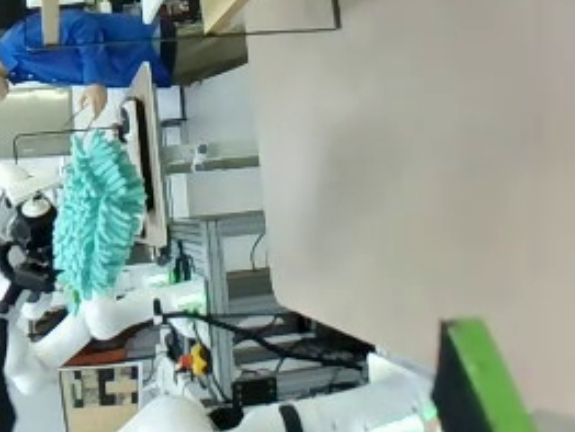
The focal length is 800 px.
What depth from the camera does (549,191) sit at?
0.55 m

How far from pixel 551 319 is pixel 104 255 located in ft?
1.64

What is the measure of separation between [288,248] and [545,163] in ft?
2.17

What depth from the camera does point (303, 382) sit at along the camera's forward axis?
2476 millimetres

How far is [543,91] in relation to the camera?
542 mm

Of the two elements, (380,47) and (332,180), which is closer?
(380,47)

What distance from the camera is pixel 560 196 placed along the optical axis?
0.54 metres

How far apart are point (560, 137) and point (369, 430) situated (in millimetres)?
649

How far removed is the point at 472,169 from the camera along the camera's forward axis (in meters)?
0.66

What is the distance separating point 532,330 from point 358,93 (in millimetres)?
374

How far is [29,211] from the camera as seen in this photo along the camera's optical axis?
1.07m

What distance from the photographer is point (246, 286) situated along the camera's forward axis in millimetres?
2669

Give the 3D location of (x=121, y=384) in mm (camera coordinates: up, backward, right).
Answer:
(-732, -3271, -691)

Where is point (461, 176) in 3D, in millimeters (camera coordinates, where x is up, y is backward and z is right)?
(32, -674, 152)

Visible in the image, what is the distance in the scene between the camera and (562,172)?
53.5cm

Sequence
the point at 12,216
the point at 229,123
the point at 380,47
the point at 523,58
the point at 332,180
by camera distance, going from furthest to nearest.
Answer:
1. the point at 229,123
2. the point at 12,216
3. the point at 332,180
4. the point at 380,47
5. the point at 523,58

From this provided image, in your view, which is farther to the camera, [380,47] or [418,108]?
[380,47]

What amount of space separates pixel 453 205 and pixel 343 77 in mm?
273

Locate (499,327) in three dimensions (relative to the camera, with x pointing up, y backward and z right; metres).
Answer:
(-0.095, -0.639, 0.177)

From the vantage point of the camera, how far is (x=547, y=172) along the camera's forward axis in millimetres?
554

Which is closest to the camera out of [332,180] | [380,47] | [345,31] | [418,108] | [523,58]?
[523,58]

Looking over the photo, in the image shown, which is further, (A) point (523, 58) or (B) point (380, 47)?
(B) point (380, 47)

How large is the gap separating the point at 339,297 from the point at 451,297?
293 mm
